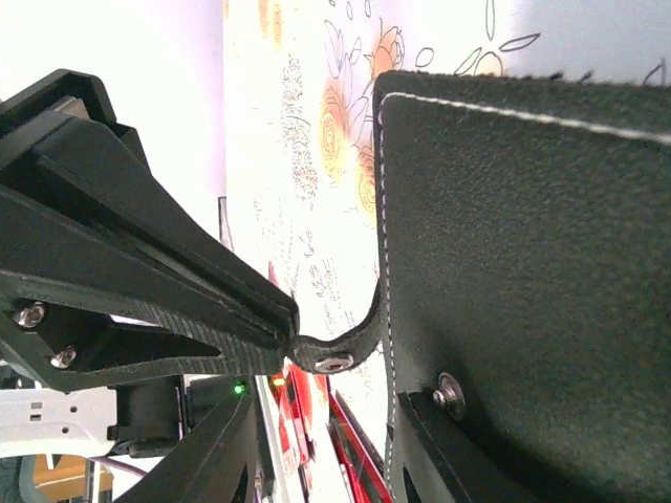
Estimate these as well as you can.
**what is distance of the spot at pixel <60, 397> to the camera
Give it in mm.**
389 millimetres.

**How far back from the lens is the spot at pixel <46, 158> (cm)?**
10.9 centimetres.

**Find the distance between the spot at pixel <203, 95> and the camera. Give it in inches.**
22.2 inches.

